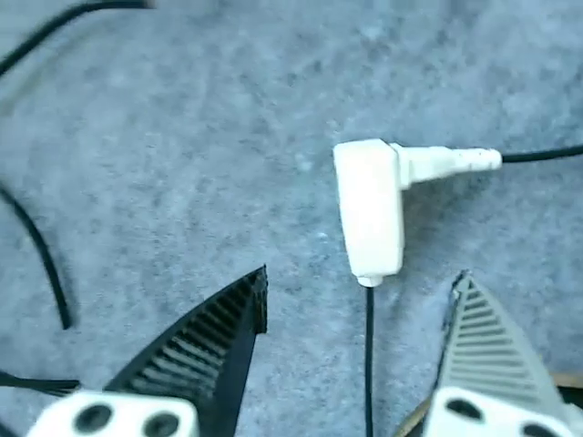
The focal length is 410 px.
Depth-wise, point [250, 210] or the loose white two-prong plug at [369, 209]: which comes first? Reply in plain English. The loose white two-prong plug at [369, 209] is the nearer one.
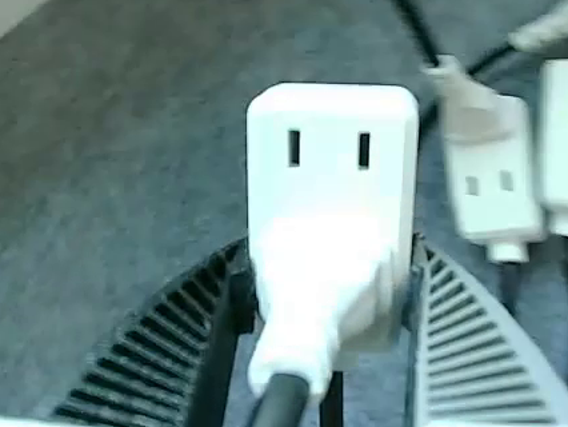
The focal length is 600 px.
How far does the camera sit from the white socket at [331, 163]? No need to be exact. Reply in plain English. I'd say 117 millimeters.
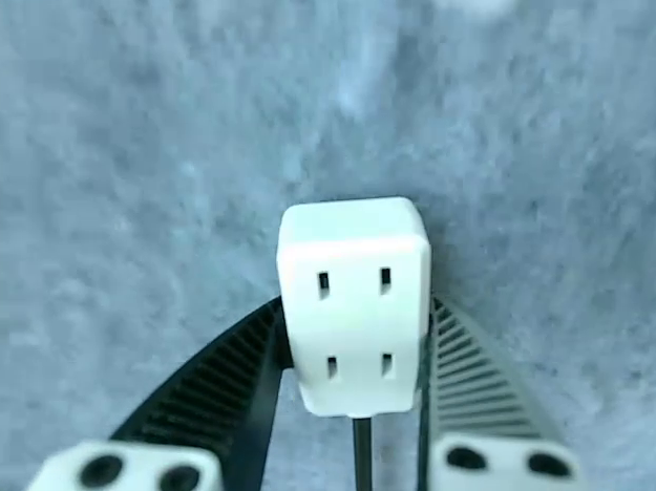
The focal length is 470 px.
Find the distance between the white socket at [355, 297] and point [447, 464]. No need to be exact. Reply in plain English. Approximately 37 millimeters.
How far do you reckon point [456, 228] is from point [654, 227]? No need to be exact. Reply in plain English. About 48 millimeters, straight-line.
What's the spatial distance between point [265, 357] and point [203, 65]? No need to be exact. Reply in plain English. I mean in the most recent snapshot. Estimated: 63 millimeters.
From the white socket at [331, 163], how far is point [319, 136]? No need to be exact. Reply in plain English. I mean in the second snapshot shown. Estimated: 6 millimeters.
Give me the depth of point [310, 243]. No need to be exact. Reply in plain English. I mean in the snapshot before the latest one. Depth: 117 millimeters.
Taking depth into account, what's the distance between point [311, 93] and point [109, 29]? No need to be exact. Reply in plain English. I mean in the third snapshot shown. It's about 42 millimeters.
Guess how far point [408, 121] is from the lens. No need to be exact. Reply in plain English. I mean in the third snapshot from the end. About 163 millimeters.
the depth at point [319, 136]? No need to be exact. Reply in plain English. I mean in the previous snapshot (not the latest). Maybe 116 millimeters.
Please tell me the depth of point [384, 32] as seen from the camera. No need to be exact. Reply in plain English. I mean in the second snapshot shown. The depth is 255 millimeters.
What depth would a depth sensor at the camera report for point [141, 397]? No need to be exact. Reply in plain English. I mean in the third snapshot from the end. 77 millimeters or so.
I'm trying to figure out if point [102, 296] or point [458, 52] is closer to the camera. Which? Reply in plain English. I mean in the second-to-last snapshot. Point [458, 52] is nearer the lens.
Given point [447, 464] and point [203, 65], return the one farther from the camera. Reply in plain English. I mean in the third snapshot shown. Looks like point [203, 65].
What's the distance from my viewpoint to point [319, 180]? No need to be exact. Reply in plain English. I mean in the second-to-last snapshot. The depth is 119 millimeters.
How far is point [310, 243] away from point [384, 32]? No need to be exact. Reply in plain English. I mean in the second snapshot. Somewhere around 166 millimeters.
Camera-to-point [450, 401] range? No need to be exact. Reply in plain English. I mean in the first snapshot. Roughly 74 millimeters from the viewpoint.
